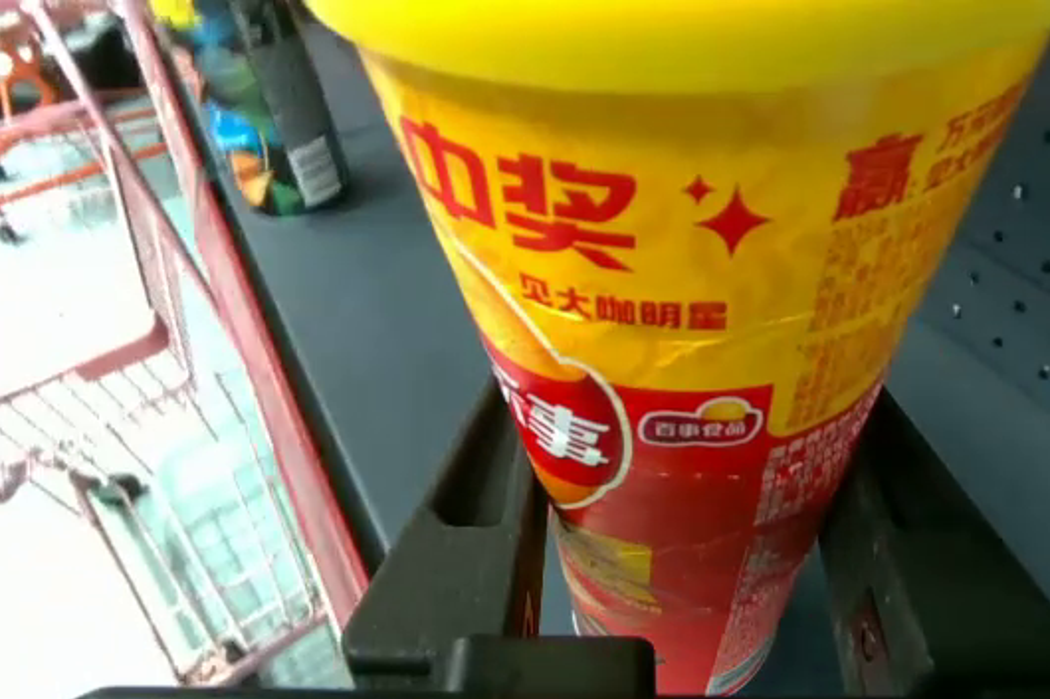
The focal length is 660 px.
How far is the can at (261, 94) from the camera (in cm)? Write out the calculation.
Actual size ≈ 6.5 cm
Opposite edges: (201, 117), (316, 74)
Size in the image = √((316 − 201)² + (117 − 74)²) = 123 px
Distance from the camera = focal length × actual size / size in the image = 660 × 6.5 / 123 = 34.9 cm
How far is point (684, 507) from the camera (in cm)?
8.2
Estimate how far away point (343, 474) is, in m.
0.284
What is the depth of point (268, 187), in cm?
38.3
